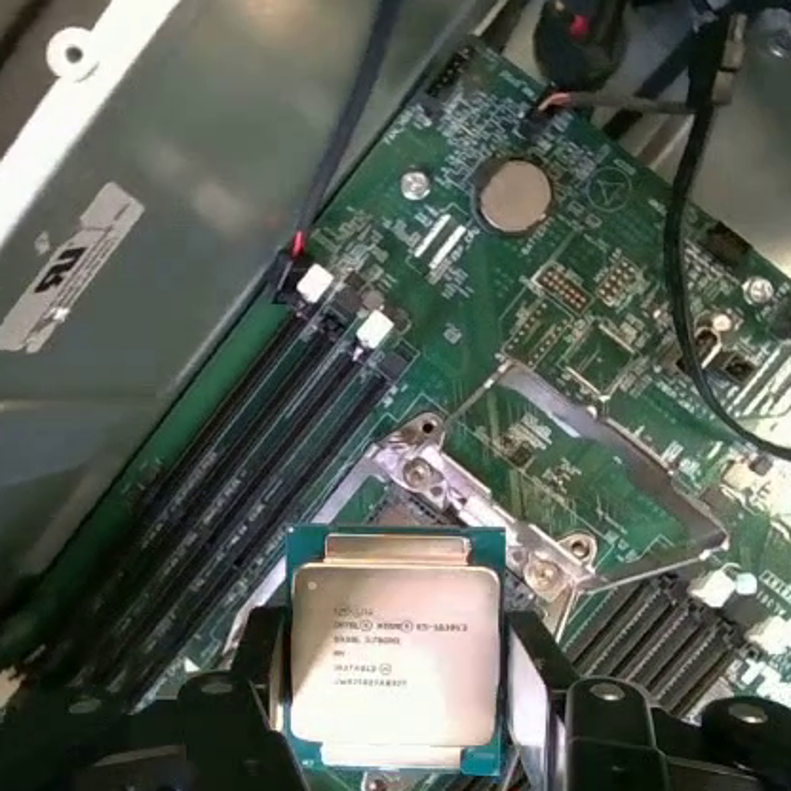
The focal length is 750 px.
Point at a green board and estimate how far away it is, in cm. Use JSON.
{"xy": [563, 297], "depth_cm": 21.5}
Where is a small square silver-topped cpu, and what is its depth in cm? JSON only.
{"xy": [396, 637], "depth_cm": 13.8}
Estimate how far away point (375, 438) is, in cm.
22.1
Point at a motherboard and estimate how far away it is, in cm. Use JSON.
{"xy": [463, 362], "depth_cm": 21.9}
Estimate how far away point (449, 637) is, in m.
0.14
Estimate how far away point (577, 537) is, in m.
0.22
